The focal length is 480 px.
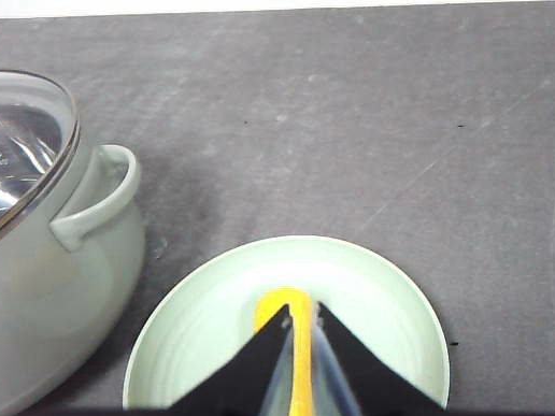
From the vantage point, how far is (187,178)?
0.492 meters

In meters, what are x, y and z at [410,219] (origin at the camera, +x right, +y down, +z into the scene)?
(0.112, 0.010, 0.403)

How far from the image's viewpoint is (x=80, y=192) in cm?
29.9

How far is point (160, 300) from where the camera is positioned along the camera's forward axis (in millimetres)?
386

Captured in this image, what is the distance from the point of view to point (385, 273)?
0.341m

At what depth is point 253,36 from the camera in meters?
0.707

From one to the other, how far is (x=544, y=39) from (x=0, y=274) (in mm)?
610

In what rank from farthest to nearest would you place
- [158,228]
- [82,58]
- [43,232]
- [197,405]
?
1. [82,58]
2. [158,228]
3. [43,232]
4. [197,405]

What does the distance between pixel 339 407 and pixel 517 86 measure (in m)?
0.523

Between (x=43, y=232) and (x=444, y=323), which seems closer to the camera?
(x=43, y=232)

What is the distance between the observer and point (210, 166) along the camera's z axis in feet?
1.645

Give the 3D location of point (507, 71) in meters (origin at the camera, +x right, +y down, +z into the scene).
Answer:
(0.257, -0.153, 0.538)

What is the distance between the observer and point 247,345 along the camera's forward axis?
4.05 inches

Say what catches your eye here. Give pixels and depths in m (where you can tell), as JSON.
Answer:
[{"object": "corn", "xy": [279, 302]}, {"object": "plate", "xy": [199, 332], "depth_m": 0.349}]

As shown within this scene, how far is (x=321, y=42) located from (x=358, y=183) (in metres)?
0.294

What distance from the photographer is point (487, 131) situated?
1.536 ft

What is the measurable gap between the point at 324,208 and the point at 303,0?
1.448 feet

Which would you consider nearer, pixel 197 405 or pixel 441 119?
pixel 197 405
